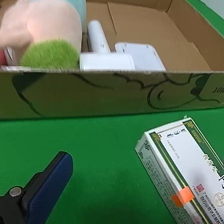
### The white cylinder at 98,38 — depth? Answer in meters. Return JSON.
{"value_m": 0.248}

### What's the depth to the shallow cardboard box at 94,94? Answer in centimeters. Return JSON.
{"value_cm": 18.1}

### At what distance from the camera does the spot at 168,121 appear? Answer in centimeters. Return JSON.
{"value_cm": 23.3}

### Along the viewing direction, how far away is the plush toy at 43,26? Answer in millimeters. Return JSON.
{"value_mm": 155}

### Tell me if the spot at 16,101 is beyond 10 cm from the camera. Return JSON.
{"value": true}

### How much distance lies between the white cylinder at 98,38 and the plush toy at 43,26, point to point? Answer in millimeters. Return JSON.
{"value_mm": 108}

